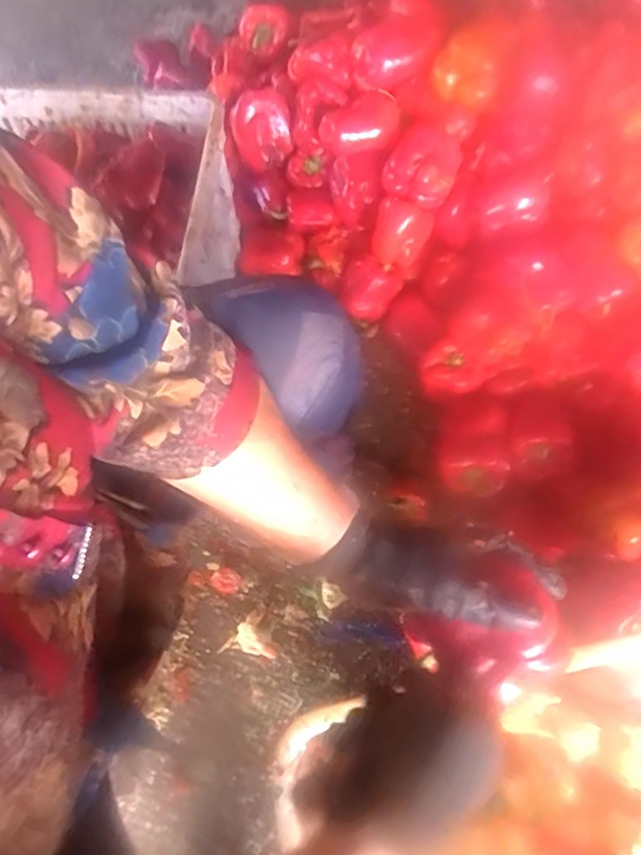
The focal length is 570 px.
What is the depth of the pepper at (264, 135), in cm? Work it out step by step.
Opposite edges: (262, 88), (262, 173)
Real span ~ 13.4 cm
Span in the image = 173 - 88 = 85 px
Distance = focal length * real span / span in the image = 570 * 13.4 / 85 = 89.9 cm
